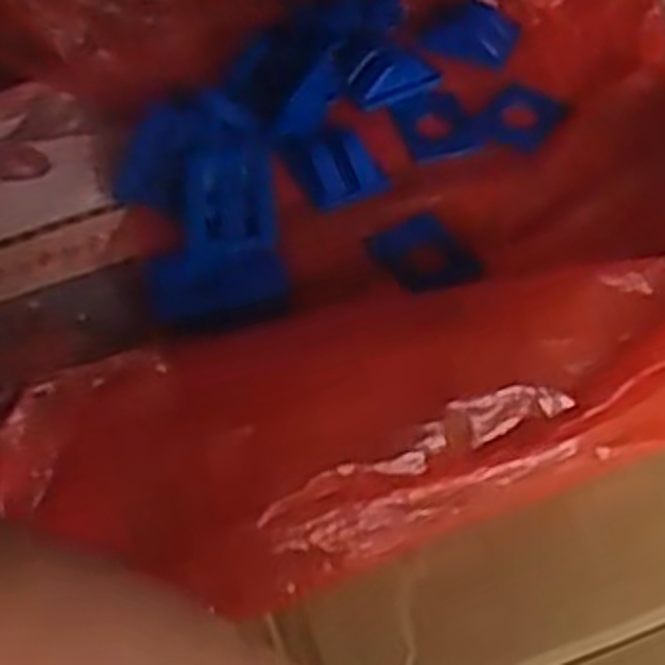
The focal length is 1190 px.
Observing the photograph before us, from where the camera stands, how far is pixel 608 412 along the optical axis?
15.01 inches

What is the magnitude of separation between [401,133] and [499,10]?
9.6cm

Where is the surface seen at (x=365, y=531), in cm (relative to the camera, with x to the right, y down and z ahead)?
(1.0, 6.0, 36.1)

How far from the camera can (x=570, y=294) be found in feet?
1.34

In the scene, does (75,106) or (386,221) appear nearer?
(386,221)

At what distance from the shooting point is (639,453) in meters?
0.39

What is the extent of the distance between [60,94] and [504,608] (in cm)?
32.1

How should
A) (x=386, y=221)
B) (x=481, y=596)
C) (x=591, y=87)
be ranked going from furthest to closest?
(x=591, y=87) → (x=386, y=221) → (x=481, y=596)

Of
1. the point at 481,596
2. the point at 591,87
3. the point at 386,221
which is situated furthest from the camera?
the point at 591,87

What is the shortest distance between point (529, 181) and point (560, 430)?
0.15 m

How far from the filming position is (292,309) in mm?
450

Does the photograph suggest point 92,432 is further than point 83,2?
No

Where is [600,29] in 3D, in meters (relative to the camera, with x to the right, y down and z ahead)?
(0.128, -0.145, 0.556)

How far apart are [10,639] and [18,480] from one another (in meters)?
0.11

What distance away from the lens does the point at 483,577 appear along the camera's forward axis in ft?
1.24

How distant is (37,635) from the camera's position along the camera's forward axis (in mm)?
293

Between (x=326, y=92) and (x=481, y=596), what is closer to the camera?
(x=481, y=596)

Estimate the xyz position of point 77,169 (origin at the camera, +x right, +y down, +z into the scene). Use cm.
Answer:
(-10.9, -7.0, 52.4)

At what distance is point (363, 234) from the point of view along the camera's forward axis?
1.592ft

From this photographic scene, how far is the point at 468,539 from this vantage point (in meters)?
0.38

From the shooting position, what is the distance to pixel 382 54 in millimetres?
544

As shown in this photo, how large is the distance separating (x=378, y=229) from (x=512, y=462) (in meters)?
0.15

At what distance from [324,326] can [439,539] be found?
0.302 ft
